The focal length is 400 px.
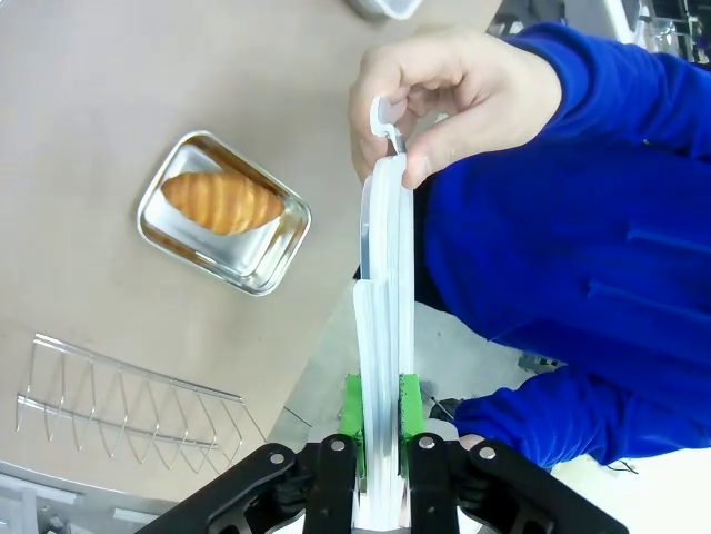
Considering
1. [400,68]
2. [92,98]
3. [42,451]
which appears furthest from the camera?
[42,451]

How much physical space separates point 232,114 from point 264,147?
2.34 inches

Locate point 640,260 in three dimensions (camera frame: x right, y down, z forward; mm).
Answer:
(309, -17, 360)

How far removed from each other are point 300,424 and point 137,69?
5.629 feet

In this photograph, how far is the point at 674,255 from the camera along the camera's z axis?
0.332 meters

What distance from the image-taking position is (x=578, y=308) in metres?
0.421

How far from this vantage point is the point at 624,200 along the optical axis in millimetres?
368

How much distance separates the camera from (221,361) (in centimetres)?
51.0

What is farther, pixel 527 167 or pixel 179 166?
pixel 527 167

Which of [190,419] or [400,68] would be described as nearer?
[400,68]

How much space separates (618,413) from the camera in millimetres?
405

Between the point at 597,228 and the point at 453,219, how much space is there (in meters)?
0.209

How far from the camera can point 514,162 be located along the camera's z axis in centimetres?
48.4

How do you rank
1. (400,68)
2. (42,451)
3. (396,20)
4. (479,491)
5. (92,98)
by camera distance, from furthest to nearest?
1. (396,20)
2. (42,451)
3. (92,98)
4. (400,68)
5. (479,491)

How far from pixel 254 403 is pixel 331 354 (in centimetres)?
124.2

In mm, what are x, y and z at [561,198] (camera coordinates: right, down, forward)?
(242, -91, 425)

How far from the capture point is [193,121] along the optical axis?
407mm

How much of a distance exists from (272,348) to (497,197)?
37.0cm

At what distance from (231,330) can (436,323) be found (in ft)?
6.018

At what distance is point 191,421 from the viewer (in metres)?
0.503

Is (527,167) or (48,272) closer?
(48,272)

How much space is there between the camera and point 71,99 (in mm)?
315

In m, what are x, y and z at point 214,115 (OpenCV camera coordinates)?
(-0.161, -0.185, 0.419)
